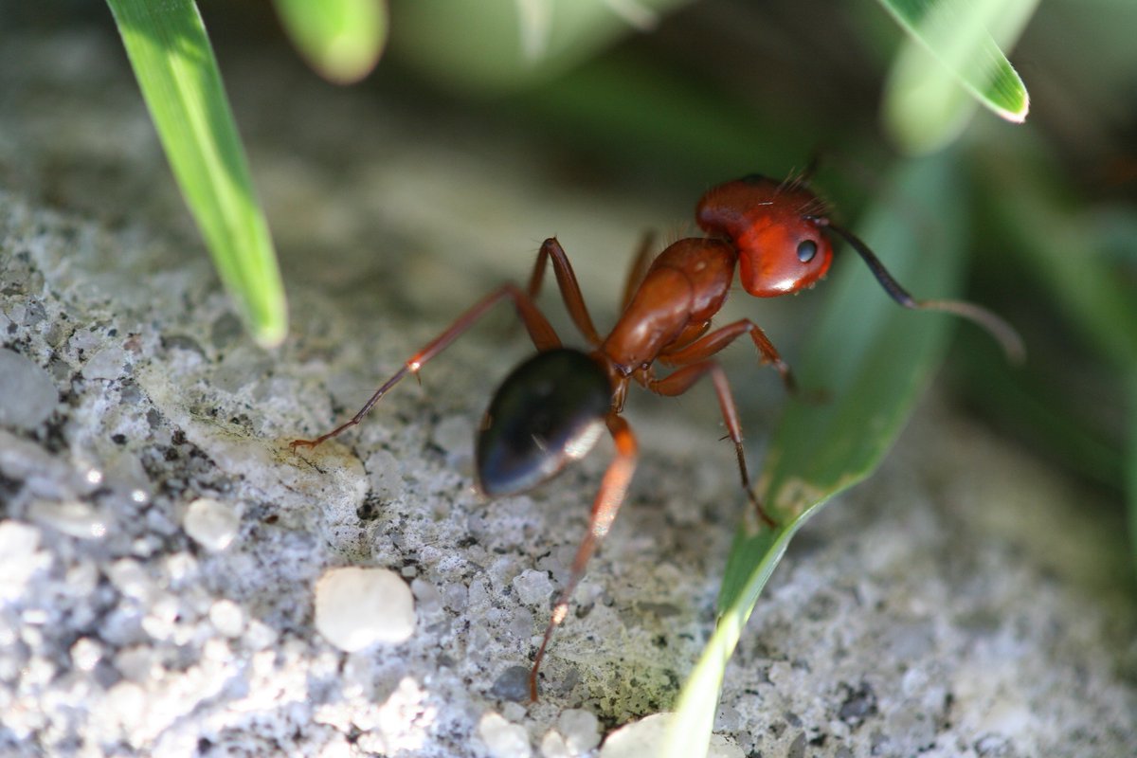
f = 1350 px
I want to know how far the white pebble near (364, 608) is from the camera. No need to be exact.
2 centimetres
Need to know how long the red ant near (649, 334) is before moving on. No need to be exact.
1 centimetre
